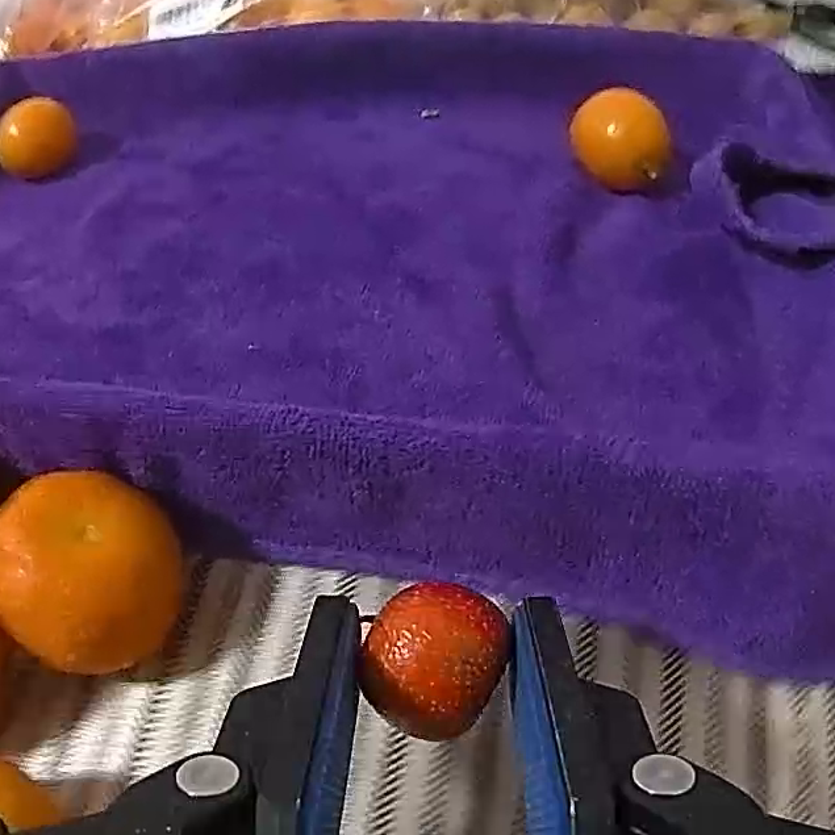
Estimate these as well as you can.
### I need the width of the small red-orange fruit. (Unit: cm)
about 2.0 cm

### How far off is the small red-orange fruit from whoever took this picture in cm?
about 10.5 cm

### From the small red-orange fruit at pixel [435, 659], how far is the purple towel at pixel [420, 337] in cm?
about 10.8 cm

